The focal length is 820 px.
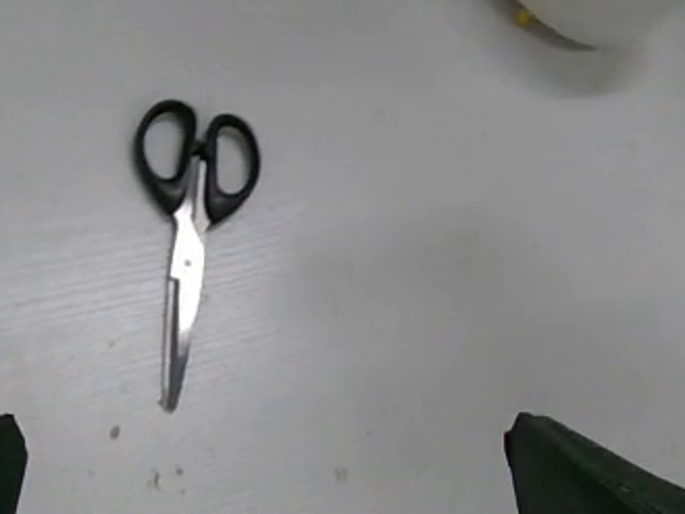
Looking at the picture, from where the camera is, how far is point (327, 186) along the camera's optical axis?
0.443 metres

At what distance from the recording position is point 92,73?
409mm

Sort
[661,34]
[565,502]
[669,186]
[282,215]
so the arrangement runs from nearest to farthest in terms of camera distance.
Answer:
[565,502], [282,215], [669,186], [661,34]

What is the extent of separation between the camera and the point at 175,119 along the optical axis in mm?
418

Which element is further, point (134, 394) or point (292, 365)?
point (292, 365)

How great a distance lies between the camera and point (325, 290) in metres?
0.416

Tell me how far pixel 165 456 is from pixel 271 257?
0.116m

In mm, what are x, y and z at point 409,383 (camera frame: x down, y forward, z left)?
(65, 415, -34)

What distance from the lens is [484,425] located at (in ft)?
1.390

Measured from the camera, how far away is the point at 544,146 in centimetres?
52.9

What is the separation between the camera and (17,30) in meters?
0.401

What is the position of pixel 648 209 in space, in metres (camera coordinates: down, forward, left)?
(-0.030, 0.549, -0.199)

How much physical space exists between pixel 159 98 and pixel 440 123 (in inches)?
6.70

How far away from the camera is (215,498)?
1.141 ft

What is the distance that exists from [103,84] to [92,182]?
0.056m

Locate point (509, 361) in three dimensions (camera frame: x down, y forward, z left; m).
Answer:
(0.058, 0.448, -0.091)

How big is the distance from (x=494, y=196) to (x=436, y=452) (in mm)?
165

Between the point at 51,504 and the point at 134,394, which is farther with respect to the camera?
the point at 134,394

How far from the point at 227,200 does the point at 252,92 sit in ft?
0.242

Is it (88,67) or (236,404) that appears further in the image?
(88,67)

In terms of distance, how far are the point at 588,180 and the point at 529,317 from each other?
0.387 feet

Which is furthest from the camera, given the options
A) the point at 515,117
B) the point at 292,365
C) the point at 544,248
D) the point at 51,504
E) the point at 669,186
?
the point at 669,186

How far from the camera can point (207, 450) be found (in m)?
0.355
